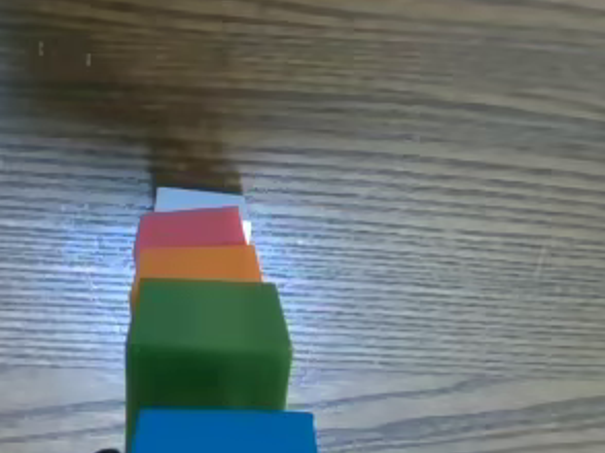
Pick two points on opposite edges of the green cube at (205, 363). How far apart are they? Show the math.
True size ≈ 2.5 cm
Edge pixels: (126, 363), (289, 363)
Size in pixels = 289 − 126 = 163 px
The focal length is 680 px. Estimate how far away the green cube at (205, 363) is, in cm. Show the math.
Depth = focal length × true size / size in pixels = 680 × 2.5 / 163 = 10.4 cm
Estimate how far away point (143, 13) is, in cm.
18.1
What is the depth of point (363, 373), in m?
0.227
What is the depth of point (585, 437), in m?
0.242
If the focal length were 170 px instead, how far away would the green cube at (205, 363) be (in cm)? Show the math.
Depth = focal length × true size / size in pixels = 170 × 2.5 / 163 = 2.6 cm
